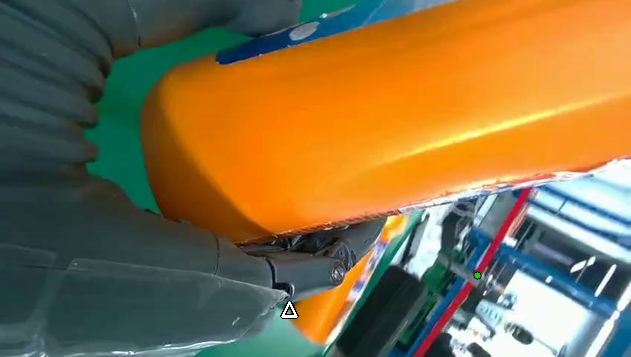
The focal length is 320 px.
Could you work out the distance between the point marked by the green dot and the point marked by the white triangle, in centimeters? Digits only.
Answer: 220.2
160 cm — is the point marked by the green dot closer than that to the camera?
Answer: no
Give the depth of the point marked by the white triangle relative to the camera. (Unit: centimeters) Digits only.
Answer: 51.2
